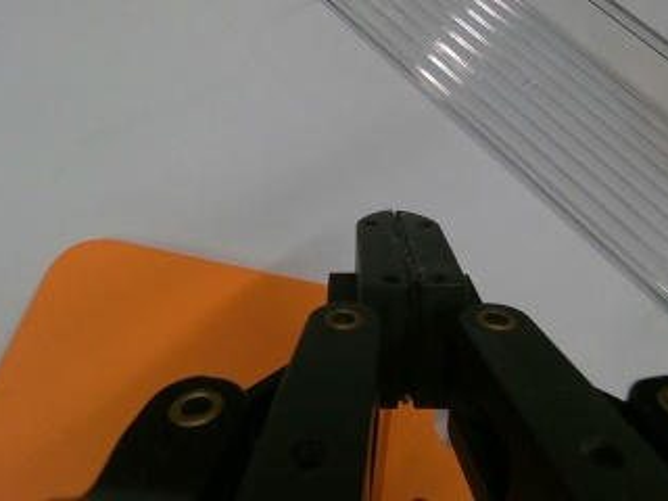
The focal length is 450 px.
Quick one: the point at column 3, row 136 nearer the lens than the case at column 132, row 345?
A: No
B: Yes
Answer: A
How far from the point at column 216, row 287 is the case at column 132, row 345?
A: 0.086 m
B: 0.151 m
C: 0.049 m
D: 0.028 m
Answer: D
Identify the one closer to the camera: the point at column 445, row 468 or the point at column 318, row 145.
A: the point at column 318, row 145
B: the point at column 445, row 468
Answer: B
Depth reading at the point at column 42, row 61?
A: 0.184 m
B: 0.125 m
C: 0.085 m
Answer: A
What's the camera depth reading for the point at column 216, row 287?
A: 0.141 m
B: 0.225 m
C: 0.360 m
Answer: A
Given the point at column 147, row 205 and the point at column 78, row 385, return the one closer to the camera.
A: the point at column 147, row 205
B: the point at column 78, row 385
Answer: B
Length of the straight line joining the point at column 445, row 468 and the point at column 147, row 205?
A: 0.075 m
B: 0.221 m
C: 0.129 m
D: 0.381 m
Answer: C
